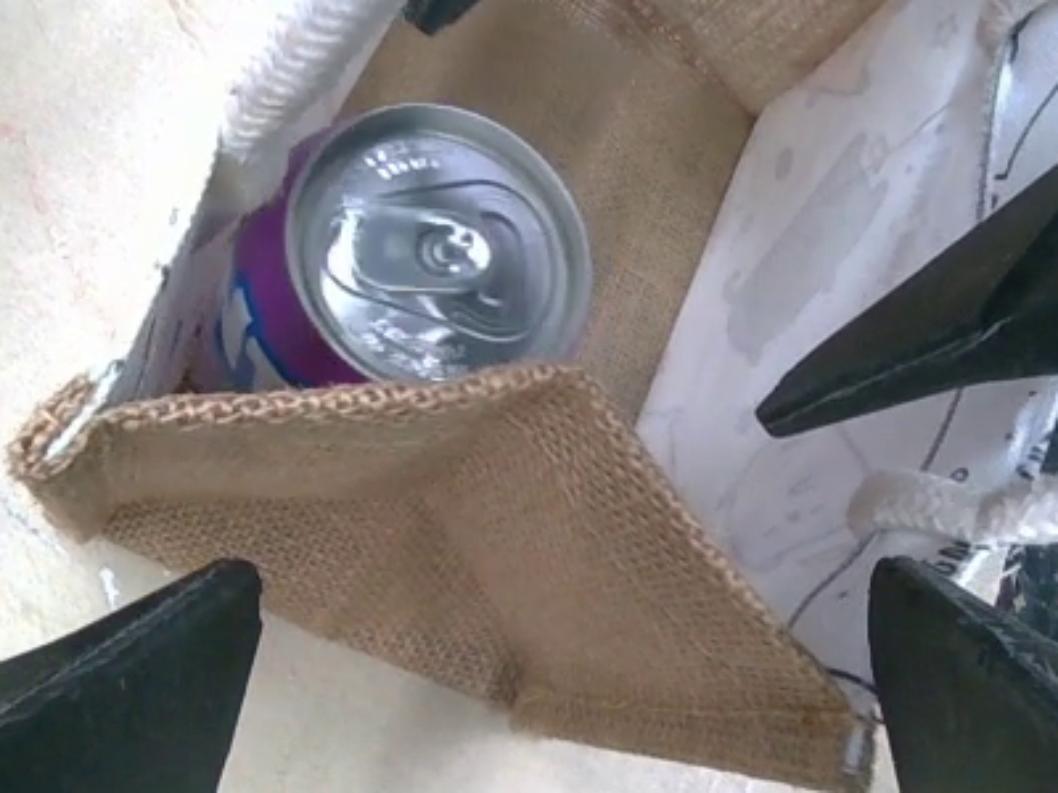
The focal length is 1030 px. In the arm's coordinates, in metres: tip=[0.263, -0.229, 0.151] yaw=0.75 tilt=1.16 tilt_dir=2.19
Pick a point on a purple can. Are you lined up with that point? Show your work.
Purple can: at (413, 249)
Where the gripper would land, going straight down: (429, 650)
Offset right in the picture: about -0.023 m
Offset up in the picture: about 0.057 m
Picture right, in the arm's axes = (cos(yaw), sin(yaw)) = (cos(0.75), sin(0.75)) = (0.732, 0.682)
Picture up, in the arm's axes = (-sin(yaw), cos(yaw)) = (-0.682, 0.732)
Move = offset right * picture right + offset up * picture up = -0.023 * (0.732, 0.682) + 0.057 * (-0.682, 0.732) = (-0.056, 0.026) m
New position = tip + move = (0.263, -0.229) + (-0.056, 0.026) = (0.207, -0.203) m
Length of the move = sqrt((-0.056)^2 + 0.026^2) = 0.062 m
Lined up (within 0.02 m)? 0.062 >= 0.02, so no
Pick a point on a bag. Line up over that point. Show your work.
Bag: at (480, 532)
Where the gripper would land, going straight down: (429, 650)
Offset right in the picture: about 0.000 m
Offset up in the picture: about 0.019 m
Picture right, in the arm's axes = (cos(yaw), sin(yaw)) = (cos(0.75), sin(0.75)) = (0.732, 0.682)
Picture up, in the arm's axes = (-sin(yaw), cos(yaw)) = (-0.682, 0.732)
Move = offset right * picture right + offset up * picture up = 0.000 * (0.732, 0.682) + 0.019 * (-0.682, 0.732) = (-0.013, 0.014) m
New position = tip + move = (0.263, -0.229) + (-0.013, 0.014) = (0.250, -0.215) m
Length of the move = sqrt((-0.013)^2 + 0.014^2) = 0.019 m
Lined up before the move (within 0.02 m)? 0.019 < 0.02, so yes
